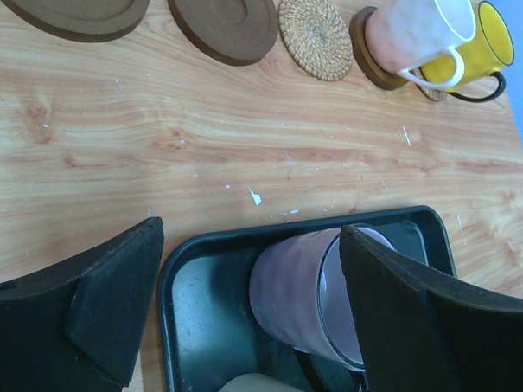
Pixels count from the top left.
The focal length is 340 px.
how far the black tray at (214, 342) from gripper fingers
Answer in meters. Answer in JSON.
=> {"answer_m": 0.135}
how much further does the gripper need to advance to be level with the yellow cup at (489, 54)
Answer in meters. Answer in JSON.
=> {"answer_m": 0.306}
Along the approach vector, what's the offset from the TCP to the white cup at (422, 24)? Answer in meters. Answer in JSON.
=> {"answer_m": 0.276}
